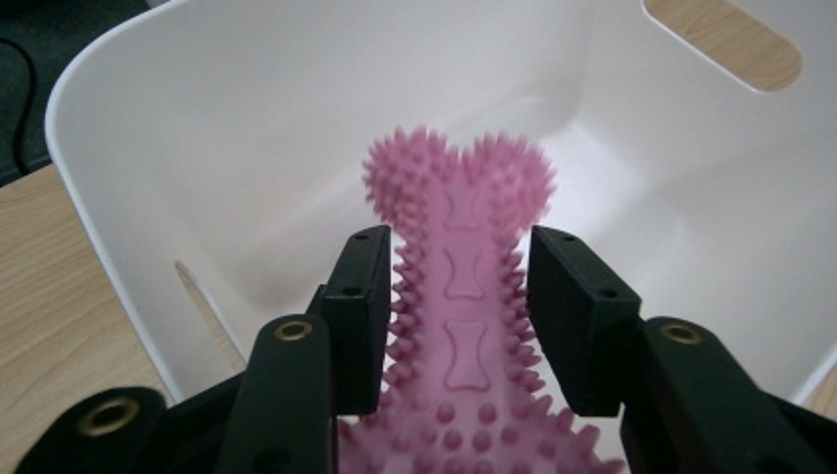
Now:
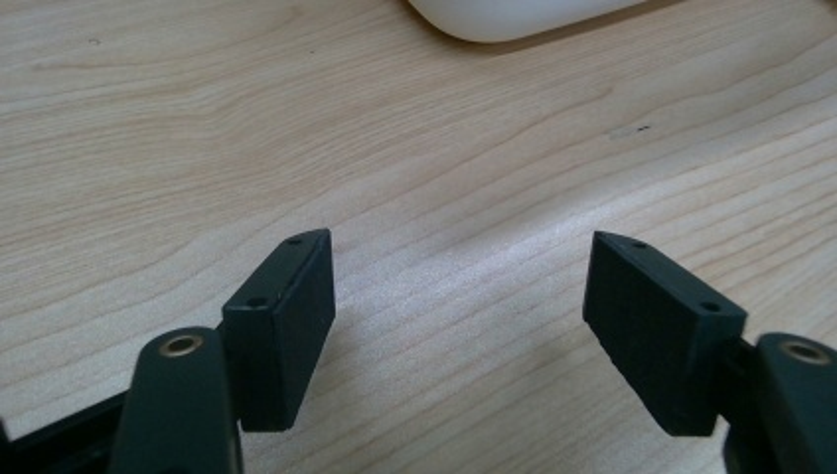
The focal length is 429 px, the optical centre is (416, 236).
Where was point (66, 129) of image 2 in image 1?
out of view
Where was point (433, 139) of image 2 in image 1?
out of view
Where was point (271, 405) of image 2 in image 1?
on the gripper
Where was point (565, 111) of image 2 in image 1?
out of view
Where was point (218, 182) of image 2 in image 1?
out of view
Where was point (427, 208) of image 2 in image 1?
out of view
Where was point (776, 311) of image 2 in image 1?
out of view
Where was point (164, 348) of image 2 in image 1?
on the gripper
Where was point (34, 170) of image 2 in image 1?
out of view
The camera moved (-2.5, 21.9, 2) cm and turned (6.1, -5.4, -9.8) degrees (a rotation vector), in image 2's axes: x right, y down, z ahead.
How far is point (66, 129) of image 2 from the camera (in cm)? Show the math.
Match in image 1: out of view, so can't triangulate
Depth by eye ≈ 14.0 cm
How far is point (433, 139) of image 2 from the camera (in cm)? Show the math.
Match in image 1: out of view, so can't triangulate
Depth by eye ≈ 14.6 cm
